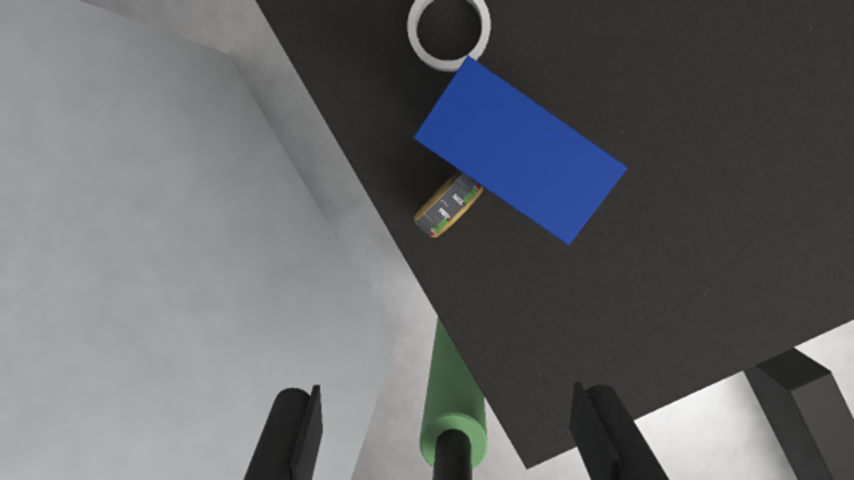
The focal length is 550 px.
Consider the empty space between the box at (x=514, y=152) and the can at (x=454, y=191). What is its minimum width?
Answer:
approx. 0.5 cm
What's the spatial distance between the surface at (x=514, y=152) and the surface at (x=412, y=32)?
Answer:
approx. 26.7 cm
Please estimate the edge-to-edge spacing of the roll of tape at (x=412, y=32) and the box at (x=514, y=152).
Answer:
approx. 1.8 cm
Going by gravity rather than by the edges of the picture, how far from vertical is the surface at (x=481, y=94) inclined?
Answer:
approx. 90°
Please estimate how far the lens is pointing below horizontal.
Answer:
approx. 79°
